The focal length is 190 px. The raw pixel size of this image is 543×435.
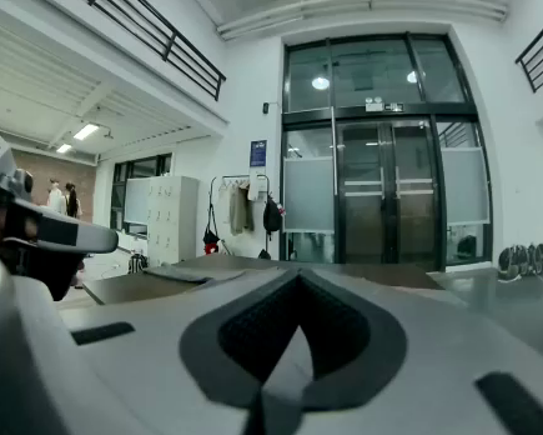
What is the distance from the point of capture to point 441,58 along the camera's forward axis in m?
1.833

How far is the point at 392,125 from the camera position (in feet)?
7.657

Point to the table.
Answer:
(134,289)

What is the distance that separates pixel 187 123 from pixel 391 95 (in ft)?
11.319

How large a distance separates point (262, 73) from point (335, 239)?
3.239 m

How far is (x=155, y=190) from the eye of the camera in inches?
131.86

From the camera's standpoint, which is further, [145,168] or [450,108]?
[145,168]

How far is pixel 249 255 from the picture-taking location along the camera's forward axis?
3.089 m

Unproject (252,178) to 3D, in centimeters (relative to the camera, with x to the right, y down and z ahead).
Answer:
(-28.2, -57.0, 273.1)

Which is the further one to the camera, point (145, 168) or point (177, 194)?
point (145, 168)

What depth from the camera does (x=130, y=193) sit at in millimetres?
5102

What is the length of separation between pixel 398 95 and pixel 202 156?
12.335ft

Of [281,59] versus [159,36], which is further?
[281,59]

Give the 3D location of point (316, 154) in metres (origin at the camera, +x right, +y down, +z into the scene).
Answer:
(0.734, -1.032, 2.913)

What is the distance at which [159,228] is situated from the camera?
3.311 metres

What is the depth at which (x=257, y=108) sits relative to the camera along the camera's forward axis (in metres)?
2.945

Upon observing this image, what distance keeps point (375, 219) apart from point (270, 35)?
414.6 centimetres

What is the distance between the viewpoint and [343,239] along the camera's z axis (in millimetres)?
2781
